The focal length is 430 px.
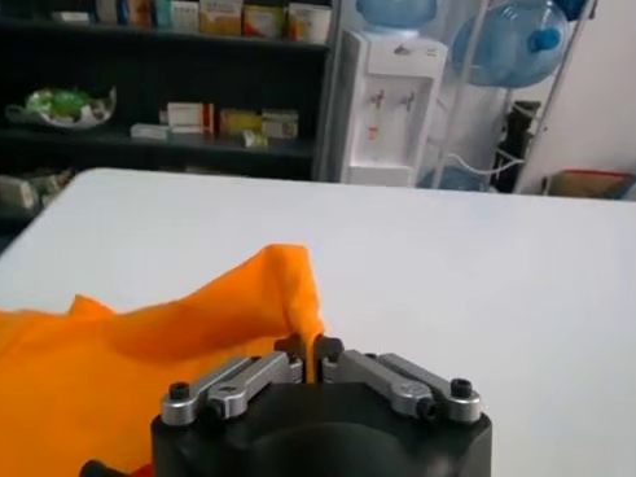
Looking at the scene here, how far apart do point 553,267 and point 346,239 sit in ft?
0.732

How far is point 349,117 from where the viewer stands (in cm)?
148.0

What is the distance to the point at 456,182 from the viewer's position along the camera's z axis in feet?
5.863

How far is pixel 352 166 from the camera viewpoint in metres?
1.563

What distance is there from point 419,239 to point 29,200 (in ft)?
5.731

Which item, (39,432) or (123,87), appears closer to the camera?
(39,432)

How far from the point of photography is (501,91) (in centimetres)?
184.5

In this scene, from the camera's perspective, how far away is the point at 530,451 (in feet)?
0.930

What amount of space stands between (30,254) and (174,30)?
1299 millimetres

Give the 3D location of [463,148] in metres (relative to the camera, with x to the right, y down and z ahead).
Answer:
(0.638, -0.398, 1.959)

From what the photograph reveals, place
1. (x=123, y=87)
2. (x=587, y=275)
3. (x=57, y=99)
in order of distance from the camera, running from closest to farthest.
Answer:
(x=587, y=275), (x=57, y=99), (x=123, y=87)

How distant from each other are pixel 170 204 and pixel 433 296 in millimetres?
313

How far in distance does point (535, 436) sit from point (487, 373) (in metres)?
0.053

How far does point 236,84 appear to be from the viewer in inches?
66.43

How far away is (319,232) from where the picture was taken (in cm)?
48.4

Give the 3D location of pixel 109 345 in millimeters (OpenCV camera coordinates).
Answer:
(-144, 74, 281)

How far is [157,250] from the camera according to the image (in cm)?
41.8

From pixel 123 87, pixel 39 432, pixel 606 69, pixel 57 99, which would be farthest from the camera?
pixel 606 69

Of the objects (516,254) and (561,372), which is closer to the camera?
(561,372)

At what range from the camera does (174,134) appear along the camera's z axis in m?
1.627

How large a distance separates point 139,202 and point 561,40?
56.05 inches

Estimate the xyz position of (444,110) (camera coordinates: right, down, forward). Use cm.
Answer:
(51.5, -52.2, 180.5)

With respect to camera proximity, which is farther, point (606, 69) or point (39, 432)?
point (606, 69)
